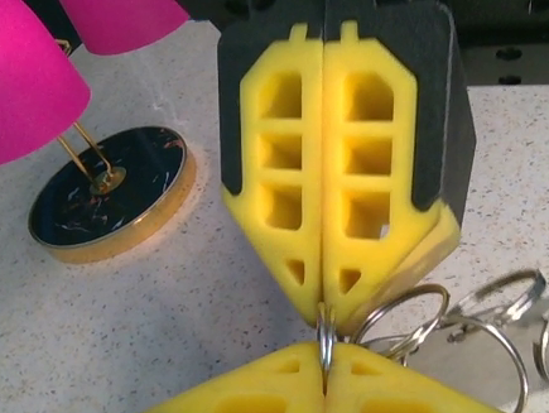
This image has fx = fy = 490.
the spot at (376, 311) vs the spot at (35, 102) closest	the spot at (376, 311)
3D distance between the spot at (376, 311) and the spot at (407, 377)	4 cm
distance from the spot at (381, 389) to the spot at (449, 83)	5 cm
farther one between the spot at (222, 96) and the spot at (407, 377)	the spot at (222, 96)
